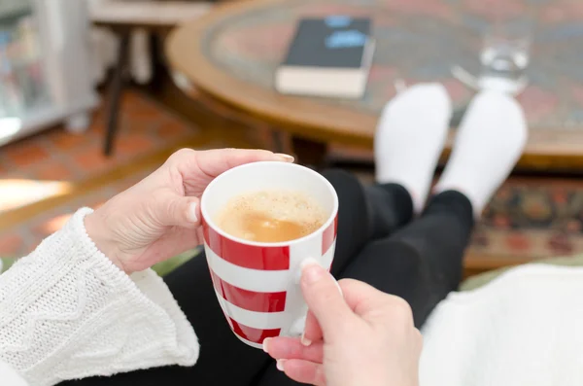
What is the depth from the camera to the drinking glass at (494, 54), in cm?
118.8
